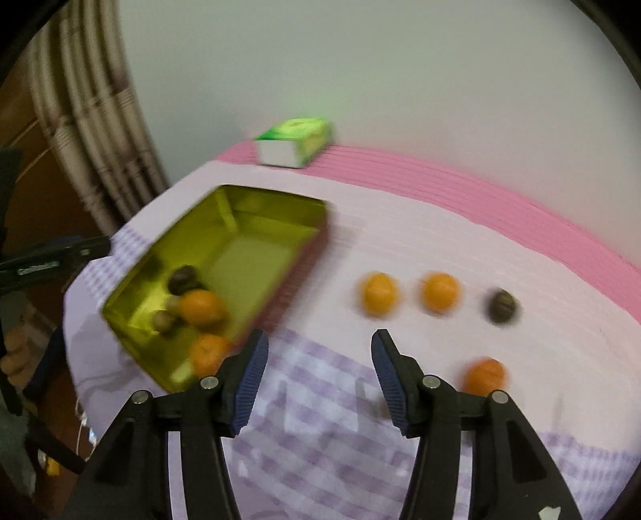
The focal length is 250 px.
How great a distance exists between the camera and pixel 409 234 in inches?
11.04

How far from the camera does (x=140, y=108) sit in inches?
26.36

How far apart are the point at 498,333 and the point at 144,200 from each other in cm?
127.7

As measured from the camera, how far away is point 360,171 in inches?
15.33

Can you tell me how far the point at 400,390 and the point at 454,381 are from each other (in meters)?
0.14

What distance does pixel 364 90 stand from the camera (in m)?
0.35

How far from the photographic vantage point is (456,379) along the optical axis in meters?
0.17

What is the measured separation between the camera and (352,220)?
0.998 feet

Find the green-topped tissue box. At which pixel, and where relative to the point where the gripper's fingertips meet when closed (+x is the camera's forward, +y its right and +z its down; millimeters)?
[297, 142], offset (245, -39, -254)

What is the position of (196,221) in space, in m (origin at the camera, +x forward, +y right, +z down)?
(0.292, -0.161, -0.067)

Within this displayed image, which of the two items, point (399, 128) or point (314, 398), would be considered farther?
point (399, 128)

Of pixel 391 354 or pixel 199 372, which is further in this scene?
pixel 199 372

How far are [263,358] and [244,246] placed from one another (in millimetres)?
207

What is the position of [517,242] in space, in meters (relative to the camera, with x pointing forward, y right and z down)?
(0.260, 0.274, -0.041)

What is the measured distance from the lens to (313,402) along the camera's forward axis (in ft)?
0.57

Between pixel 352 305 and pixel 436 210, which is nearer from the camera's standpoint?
pixel 352 305

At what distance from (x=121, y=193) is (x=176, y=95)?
1.700 ft

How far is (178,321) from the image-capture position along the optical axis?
22.7 cm
